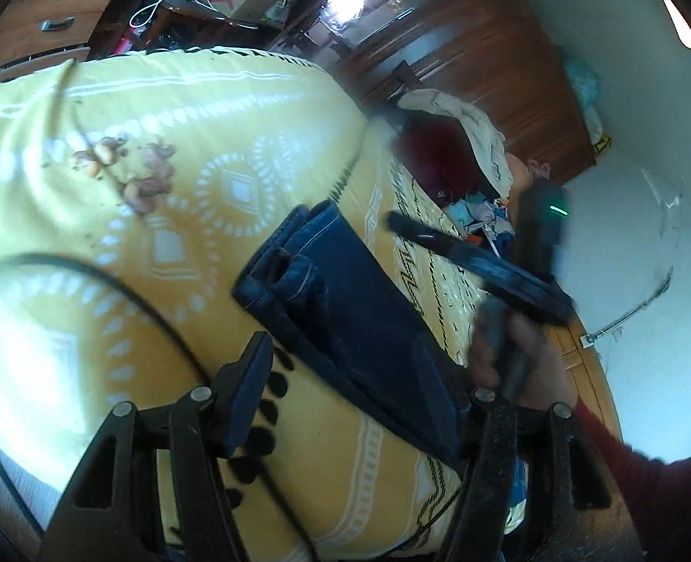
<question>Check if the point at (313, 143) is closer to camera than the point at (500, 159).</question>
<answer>Yep.</answer>
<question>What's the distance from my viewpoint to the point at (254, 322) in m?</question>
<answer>0.157</answer>
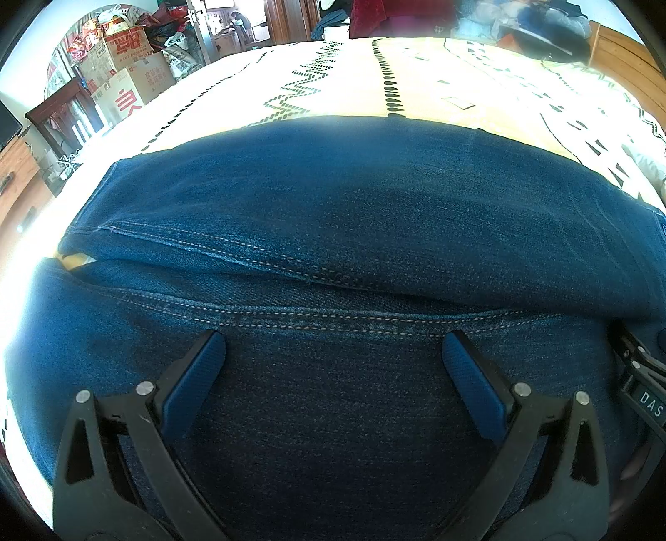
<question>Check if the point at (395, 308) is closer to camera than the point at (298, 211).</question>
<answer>Yep.</answer>
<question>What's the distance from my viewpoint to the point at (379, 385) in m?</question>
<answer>0.098</answer>
